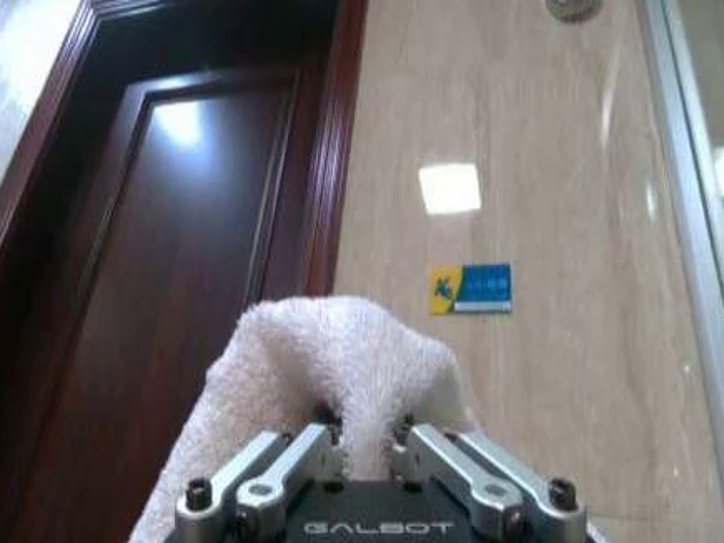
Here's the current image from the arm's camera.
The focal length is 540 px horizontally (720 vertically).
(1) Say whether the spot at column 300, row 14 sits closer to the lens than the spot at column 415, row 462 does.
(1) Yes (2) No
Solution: (2) No
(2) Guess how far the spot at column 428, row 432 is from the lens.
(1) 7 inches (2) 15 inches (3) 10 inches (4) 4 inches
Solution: (1) 7 inches
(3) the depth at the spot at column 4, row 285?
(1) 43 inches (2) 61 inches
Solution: (1) 43 inches
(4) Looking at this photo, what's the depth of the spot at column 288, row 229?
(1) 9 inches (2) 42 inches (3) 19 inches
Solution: (2) 42 inches
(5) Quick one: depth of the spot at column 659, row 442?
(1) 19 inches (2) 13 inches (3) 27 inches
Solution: (3) 27 inches
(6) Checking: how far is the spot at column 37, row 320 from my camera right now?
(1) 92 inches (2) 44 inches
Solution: (2) 44 inches
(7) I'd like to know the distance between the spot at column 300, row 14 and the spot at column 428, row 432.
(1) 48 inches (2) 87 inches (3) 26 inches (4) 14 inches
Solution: (1) 48 inches
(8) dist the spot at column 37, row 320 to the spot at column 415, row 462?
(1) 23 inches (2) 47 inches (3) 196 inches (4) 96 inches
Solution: (2) 47 inches
